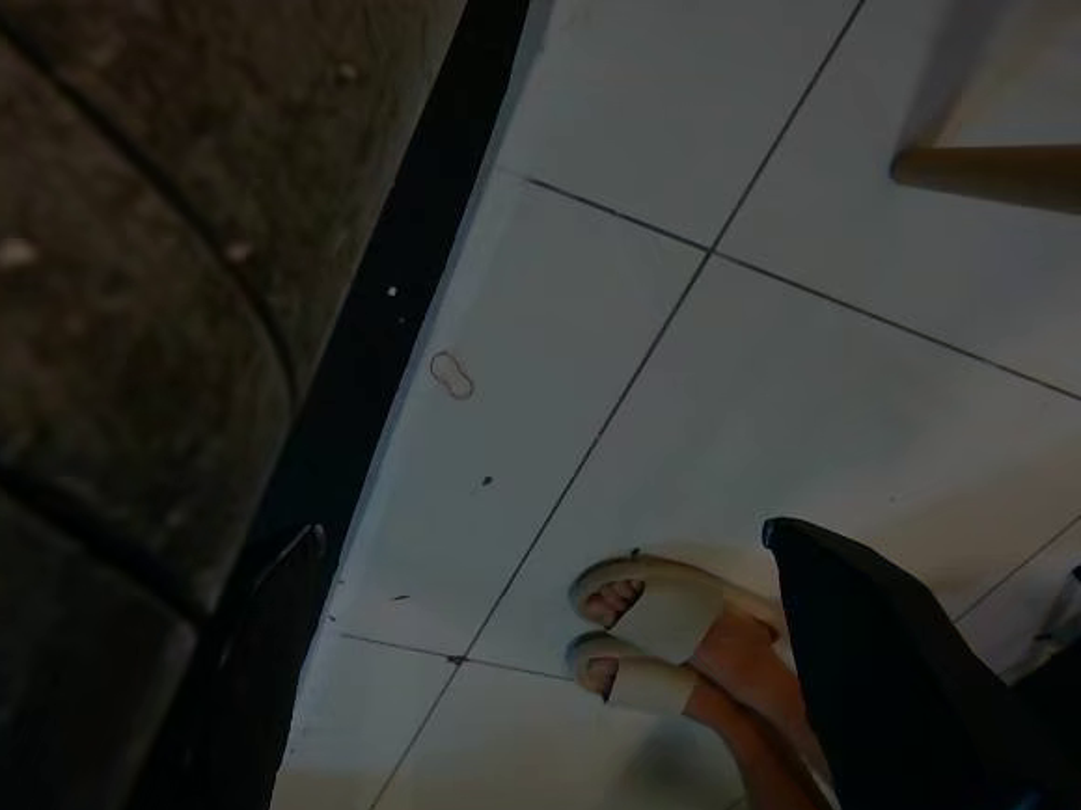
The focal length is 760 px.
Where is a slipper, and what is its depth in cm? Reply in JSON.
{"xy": [681, 600], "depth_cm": 79.0}
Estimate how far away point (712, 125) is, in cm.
53.1
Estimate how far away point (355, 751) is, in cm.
94.2
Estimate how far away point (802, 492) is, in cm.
70.5
